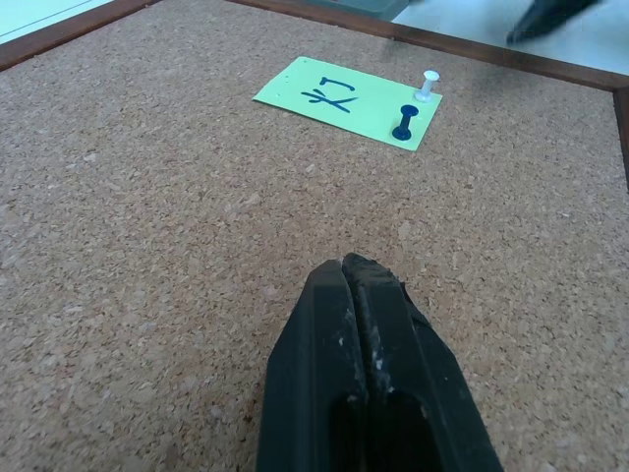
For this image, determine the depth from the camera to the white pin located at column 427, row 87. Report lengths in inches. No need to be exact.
7 inches.
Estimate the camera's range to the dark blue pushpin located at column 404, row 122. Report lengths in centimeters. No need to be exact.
15 centimeters.
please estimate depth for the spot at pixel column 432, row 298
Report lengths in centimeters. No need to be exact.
10 centimeters.
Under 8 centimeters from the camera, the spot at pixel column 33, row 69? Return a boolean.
False
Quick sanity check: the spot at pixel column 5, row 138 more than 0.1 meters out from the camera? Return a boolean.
True
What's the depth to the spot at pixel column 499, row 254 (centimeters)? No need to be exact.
12 centimeters.
